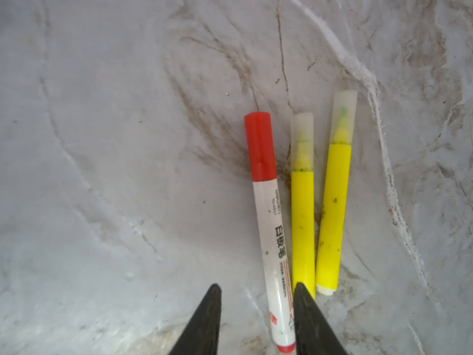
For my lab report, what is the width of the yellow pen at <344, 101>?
1.5 cm
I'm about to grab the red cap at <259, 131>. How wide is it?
1.5 cm
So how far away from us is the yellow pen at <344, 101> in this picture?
14.5 cm
